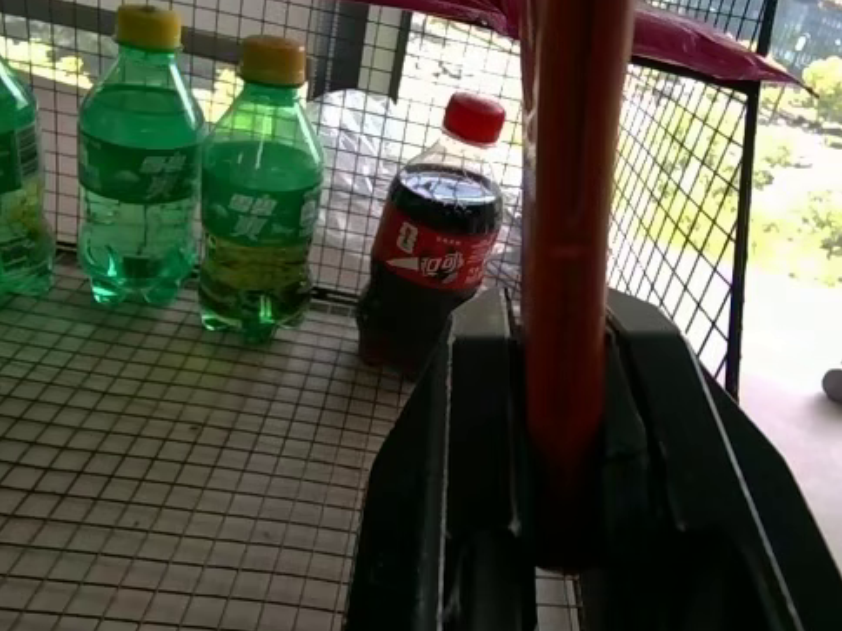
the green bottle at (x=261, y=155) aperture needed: 56 millimetres
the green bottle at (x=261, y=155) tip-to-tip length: 159 millimetres
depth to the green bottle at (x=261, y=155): 327 millimetres
